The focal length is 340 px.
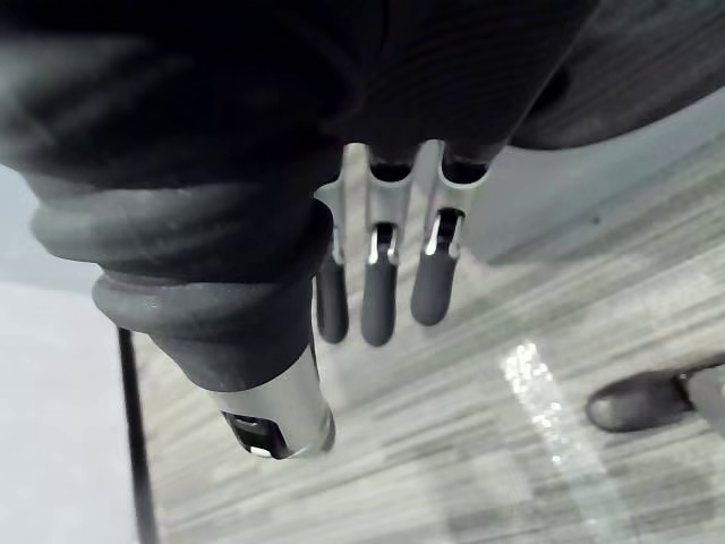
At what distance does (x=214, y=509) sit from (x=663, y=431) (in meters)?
1.010

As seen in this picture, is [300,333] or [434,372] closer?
[300,333]

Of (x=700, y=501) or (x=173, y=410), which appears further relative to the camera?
(x=173, y=410)

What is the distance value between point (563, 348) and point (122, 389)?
1233mm

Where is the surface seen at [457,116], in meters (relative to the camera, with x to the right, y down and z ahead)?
(0.024, -0.039, 0.079)

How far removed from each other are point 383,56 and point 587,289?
23.41 inches

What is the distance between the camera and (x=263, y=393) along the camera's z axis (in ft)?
0.258

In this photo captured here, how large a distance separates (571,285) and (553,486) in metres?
0.310

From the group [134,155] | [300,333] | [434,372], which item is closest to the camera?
[134,155]

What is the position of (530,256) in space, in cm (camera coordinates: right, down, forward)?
(29.9, -5.2, 58.5)

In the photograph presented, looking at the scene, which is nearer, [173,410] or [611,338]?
[611,338]

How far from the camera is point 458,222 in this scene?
14.3 centimetres

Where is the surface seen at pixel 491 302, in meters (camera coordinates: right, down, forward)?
(0.242, 0.025, 0.610)

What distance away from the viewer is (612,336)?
19.91 inches

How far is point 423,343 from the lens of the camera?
0.674 meters

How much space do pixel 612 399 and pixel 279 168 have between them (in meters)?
0.610

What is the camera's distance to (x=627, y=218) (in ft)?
1.697

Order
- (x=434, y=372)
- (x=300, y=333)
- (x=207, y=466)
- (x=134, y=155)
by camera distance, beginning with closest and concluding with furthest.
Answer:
(x=134, y=155)
(x=300, y=333)
(x=434, y=372)
(x=207, y=466)

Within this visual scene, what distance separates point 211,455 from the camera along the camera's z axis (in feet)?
3.230

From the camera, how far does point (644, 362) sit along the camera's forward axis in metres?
0.481

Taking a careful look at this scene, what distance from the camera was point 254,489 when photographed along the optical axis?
874mm

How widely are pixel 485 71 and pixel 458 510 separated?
70.0 cm

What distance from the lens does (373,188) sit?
0.130 meters
